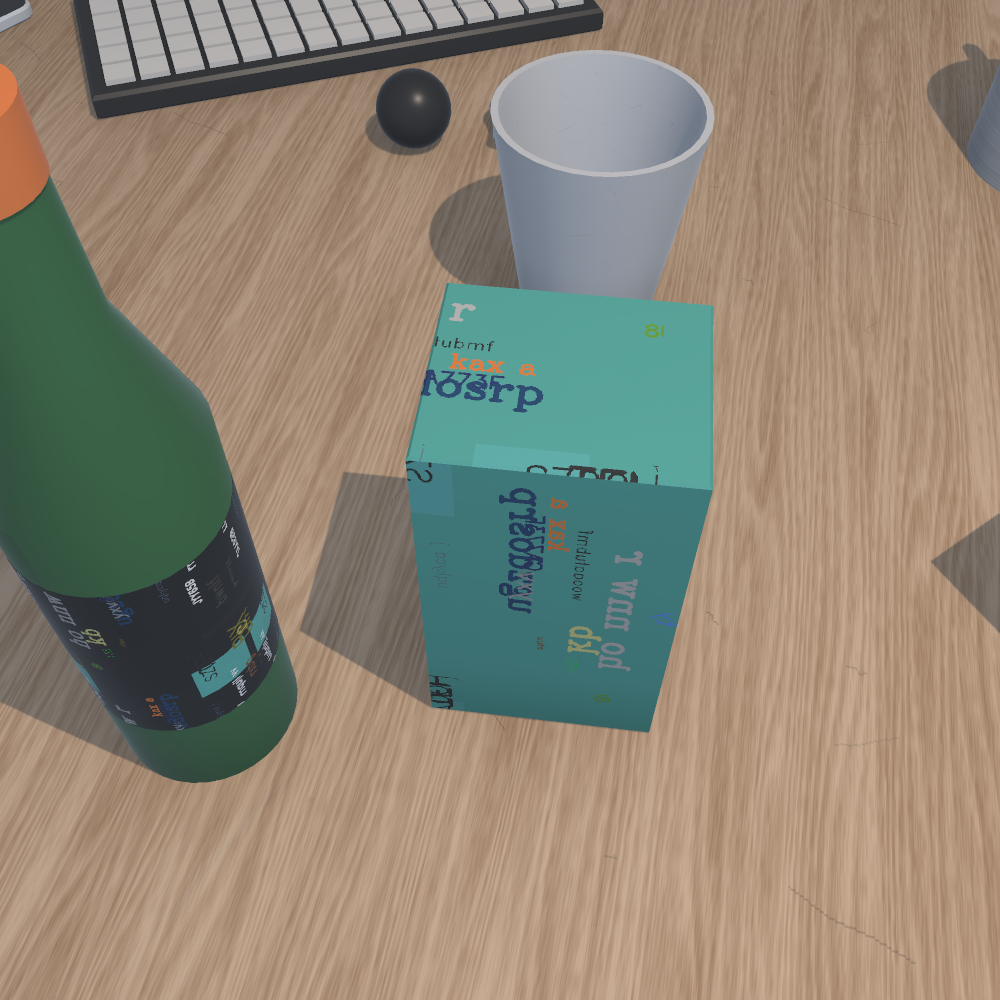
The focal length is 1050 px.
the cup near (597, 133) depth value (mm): 476
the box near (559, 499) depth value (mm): 264
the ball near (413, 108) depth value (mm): 538
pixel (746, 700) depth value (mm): 369
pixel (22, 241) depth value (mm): 198
